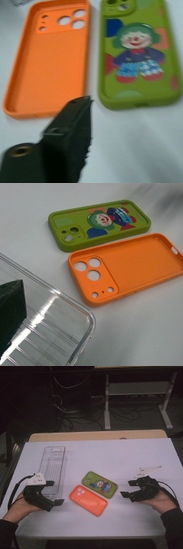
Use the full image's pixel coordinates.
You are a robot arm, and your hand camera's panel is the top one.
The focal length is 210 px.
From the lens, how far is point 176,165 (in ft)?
0.482

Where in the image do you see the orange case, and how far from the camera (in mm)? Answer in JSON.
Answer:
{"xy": [51, 56], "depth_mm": 238}

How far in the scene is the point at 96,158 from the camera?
0.550ft

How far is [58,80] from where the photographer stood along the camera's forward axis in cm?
21.7

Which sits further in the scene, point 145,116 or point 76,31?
point 76,31

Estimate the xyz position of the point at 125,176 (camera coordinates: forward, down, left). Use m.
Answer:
(0.154, 0.064, -0.026)

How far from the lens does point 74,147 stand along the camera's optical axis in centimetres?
7.6

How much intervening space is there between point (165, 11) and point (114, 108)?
0.122 meters

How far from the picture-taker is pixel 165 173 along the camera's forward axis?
14.6cm

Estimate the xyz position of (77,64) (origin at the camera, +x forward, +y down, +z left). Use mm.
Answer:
(222, -28, 14)

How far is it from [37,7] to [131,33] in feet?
0.451

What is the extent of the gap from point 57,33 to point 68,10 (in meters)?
0.042

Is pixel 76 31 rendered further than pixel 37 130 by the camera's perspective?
Yes

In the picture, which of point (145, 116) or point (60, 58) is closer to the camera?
point (145, 116)

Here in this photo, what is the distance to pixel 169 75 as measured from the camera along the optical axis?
6.92 inches

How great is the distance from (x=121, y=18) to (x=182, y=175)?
0.171 m

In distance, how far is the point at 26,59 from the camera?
24.5 centimetres

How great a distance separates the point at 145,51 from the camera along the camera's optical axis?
0.196m
